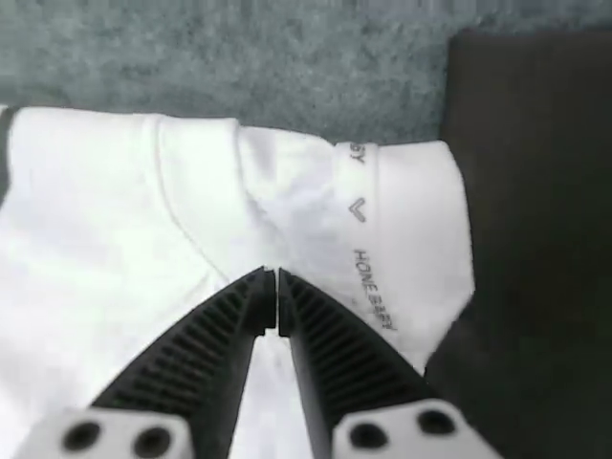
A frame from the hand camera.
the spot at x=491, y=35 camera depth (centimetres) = 10.5
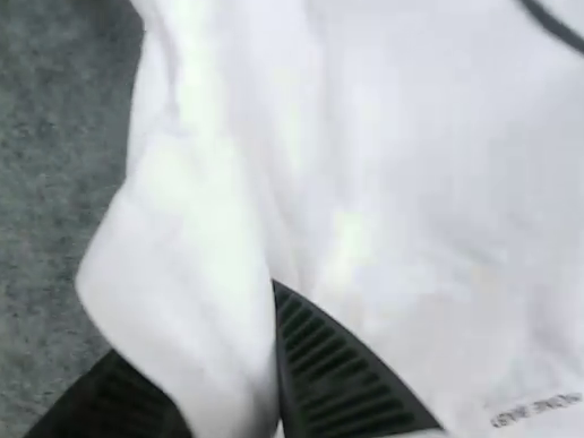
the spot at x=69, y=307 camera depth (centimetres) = 15.9
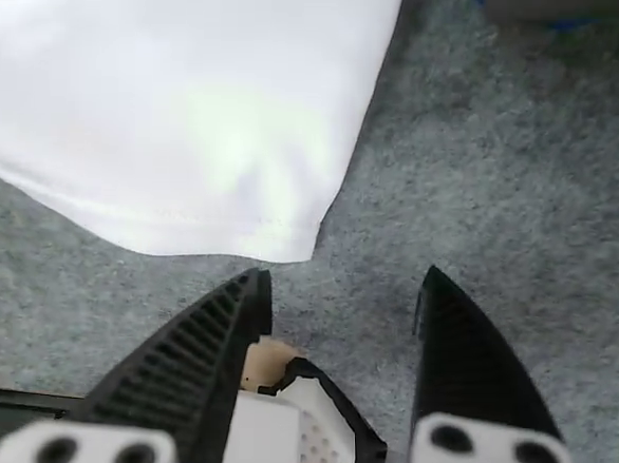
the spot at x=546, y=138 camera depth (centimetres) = 14.2
